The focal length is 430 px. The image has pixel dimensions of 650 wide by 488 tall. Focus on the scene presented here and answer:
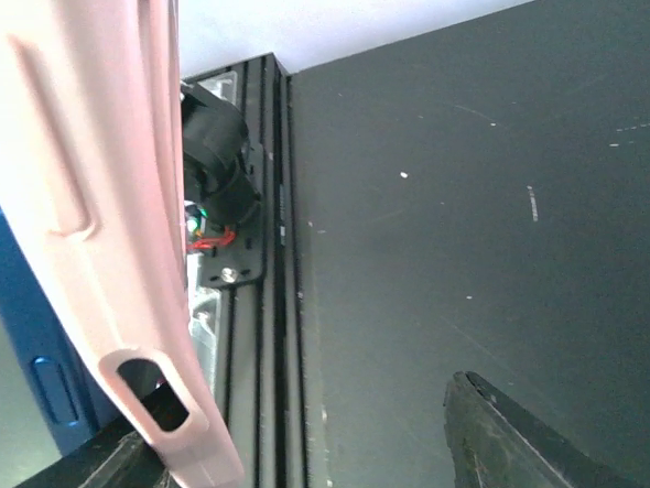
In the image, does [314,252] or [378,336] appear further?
[314,252]

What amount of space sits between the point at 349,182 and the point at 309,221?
66 millimetres

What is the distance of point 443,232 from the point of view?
41.7cm

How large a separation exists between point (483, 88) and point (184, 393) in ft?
1.743

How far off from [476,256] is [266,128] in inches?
12.71

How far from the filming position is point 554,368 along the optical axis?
326 millimetres

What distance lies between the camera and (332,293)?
0.412 metres

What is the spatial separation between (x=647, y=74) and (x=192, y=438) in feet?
1.857

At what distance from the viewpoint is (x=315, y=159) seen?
0.519 metres

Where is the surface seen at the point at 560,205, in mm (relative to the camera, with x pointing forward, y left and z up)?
(400, -216, 35)

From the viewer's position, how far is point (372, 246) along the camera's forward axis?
0.429 meters

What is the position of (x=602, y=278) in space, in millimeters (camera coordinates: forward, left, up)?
(354, -225, -28)

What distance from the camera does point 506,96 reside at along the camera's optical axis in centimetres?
49.2

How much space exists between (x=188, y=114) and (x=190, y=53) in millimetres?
348

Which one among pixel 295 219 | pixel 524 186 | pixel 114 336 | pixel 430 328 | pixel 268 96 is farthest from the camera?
pixel 268 96

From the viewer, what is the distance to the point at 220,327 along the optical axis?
0.420 m

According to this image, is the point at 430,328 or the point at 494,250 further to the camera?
the point at 494,250

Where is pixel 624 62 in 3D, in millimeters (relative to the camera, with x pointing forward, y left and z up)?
(473, -324, 197)

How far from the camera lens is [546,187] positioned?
414 millimetres

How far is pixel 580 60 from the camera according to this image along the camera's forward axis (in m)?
0.492

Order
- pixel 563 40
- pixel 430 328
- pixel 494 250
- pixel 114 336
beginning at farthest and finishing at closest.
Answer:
pixel 563 40 > pixel 494 250 > pixel 430 328 > pixel 114 336

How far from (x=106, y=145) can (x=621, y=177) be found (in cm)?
46.3

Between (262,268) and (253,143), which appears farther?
(253,143)
